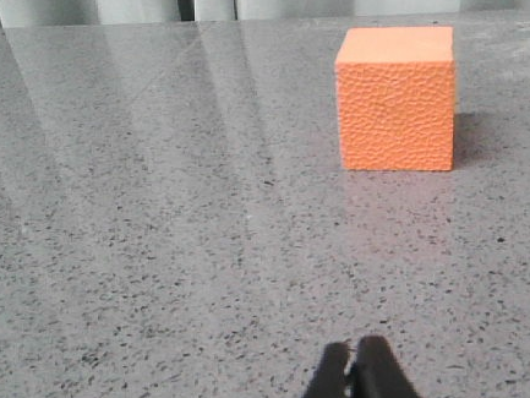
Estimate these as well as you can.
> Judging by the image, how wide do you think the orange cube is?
around 5.9 cm
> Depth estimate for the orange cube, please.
around 30.3 cm
